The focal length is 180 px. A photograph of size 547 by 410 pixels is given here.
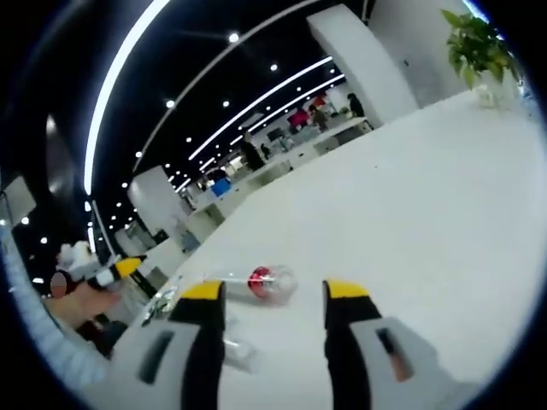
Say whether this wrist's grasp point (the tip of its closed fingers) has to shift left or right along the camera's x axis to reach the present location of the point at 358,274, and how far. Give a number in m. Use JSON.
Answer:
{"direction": "right", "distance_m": 0.084}

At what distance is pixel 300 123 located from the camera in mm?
4595

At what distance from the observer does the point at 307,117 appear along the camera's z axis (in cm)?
447.4

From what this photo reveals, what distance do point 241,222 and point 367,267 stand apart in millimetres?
554

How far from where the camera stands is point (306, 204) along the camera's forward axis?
457 millimetres

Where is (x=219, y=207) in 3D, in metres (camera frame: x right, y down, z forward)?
(-0.995, 0.060, 3.121)

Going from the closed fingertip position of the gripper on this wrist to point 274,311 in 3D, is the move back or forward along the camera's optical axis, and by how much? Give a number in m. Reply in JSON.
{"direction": "forward", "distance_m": 0.068}

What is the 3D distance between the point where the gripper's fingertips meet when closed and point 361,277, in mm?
98

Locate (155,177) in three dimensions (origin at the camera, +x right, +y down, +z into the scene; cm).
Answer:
(-335.0, -74.5, 418.7)

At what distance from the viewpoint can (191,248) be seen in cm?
398.7

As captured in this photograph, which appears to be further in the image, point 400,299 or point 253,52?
point 253,52

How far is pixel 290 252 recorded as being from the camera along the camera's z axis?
30.5 centimetres

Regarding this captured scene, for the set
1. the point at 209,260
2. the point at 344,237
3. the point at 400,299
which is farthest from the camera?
the point at 209,260

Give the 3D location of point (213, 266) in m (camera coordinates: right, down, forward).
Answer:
(-0.163, 0.166, 0.437)

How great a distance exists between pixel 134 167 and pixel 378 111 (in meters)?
5.277

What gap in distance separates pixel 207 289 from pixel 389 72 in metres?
2.839

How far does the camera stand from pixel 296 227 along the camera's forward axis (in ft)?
1.239

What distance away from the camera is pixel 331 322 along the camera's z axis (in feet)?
0.221

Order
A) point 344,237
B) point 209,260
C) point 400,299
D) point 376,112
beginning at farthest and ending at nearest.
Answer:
point 376,112
point 209,260
point 344,237
point 400,299

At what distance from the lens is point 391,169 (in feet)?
1.115

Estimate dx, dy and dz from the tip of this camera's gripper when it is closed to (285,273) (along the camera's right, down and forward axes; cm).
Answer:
(0.1, 3.0, 7.9)

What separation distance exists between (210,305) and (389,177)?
0.381m

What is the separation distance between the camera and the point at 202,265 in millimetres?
491

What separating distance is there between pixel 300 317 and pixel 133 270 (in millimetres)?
271

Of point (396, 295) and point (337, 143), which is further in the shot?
point (337, 143)

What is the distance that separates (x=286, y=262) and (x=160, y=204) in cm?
482.2

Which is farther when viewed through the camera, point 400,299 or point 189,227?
point 189,227
